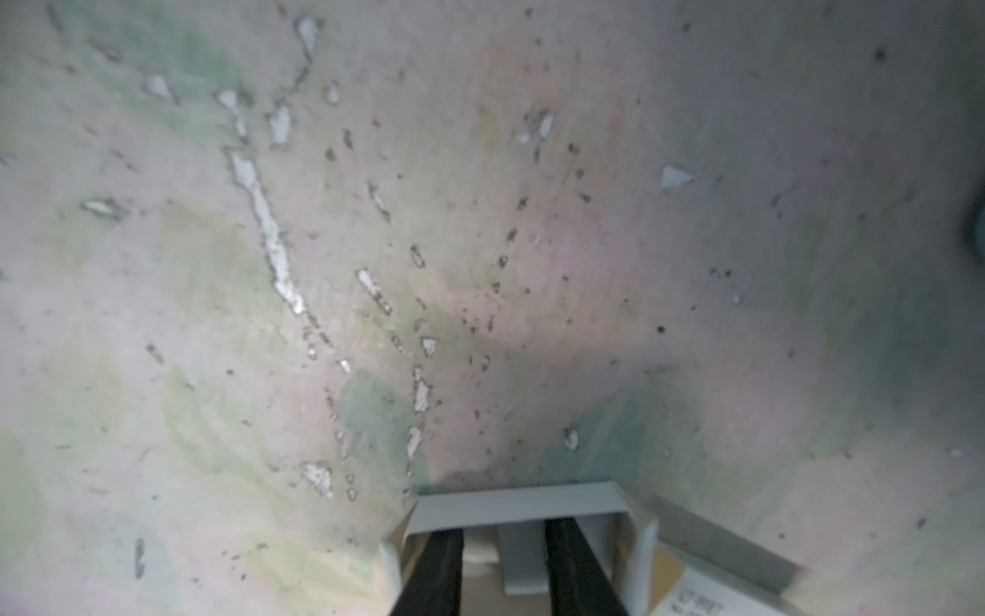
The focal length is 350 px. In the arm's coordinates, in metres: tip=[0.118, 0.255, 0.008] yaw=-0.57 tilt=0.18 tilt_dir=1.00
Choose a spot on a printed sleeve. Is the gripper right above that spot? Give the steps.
Printed sleeve: at (699, 594)
Spot straight below the gripper: (496, 513)
Gap right in the image ≈ 0.051 m
Gap up in the image ≈ -0.010 m
Image right, in the arm's axes = (cos(yaw), sin(yaw)) = (cos(-0.57), sin(-0.57)) = (0.842, -0.540)
Image up, in the arm's axes = (-sin(yaw), cos(yaw)) = (0.540, 0.842)
Move = gap right × image right + gap up × image up = 0.051 × (0.842, -0.540) + (-0.010) × (0.540, 0.842) = (0.038, -0.036) m
New position = tip + move = (0.118, 0.255) + (0.038, -0.036) = (0.156, 0.219) m
Distance to move = √(0.038² + (-0.036)²) = 0.052 m
Lined up (within 0.02 m)? 0.052 ≥ 0.02, so no
